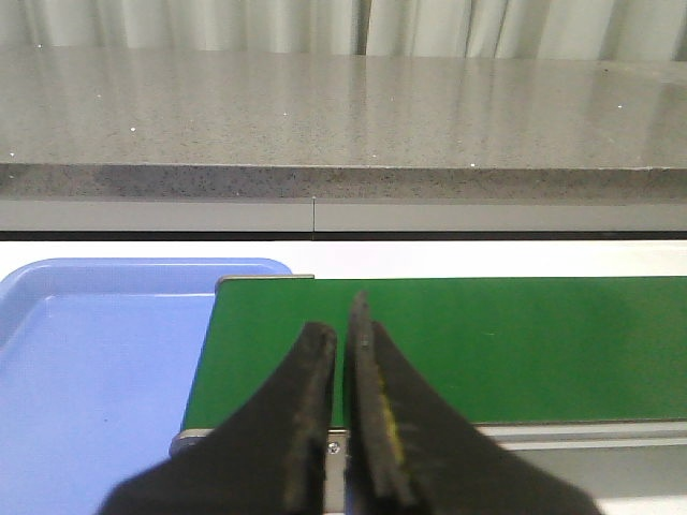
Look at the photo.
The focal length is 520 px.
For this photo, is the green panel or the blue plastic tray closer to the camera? the green panel
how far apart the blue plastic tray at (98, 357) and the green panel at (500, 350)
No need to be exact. 32 centimetres
